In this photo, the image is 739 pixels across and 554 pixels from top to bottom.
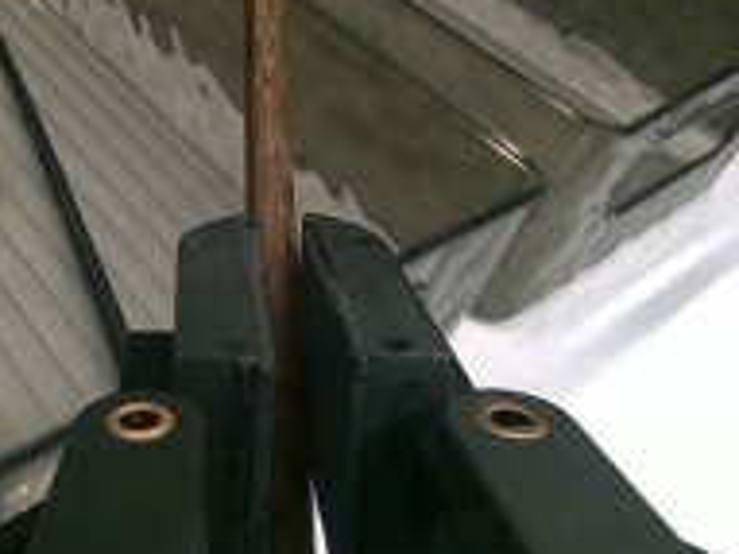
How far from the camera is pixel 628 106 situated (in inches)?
15.07

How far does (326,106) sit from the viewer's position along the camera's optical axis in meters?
0.242

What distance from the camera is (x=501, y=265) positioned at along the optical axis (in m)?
0.261

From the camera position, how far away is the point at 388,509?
0.078m

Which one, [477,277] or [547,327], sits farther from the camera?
[547,327]

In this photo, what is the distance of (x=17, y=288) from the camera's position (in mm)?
225

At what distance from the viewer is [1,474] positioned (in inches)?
3.93

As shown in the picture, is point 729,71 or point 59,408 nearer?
point 59,408

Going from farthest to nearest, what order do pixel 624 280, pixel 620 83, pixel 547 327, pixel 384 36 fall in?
pixel 620 83 → pixel 624 280 → pixel 547 327 → pixel 384 36

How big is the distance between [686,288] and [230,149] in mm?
165

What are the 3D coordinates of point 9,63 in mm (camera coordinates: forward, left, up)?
(289, 132, 79)

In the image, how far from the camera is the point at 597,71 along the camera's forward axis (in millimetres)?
386

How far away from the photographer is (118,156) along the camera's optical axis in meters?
0.275

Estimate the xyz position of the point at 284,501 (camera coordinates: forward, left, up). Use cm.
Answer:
(8.6, 0.9, -2.3)

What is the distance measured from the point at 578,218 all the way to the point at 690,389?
0.069m

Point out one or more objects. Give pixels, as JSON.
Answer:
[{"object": "thin brown wooden chopstick", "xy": [268, 60]}]

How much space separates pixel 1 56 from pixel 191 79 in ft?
0.252

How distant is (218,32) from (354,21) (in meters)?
0.044
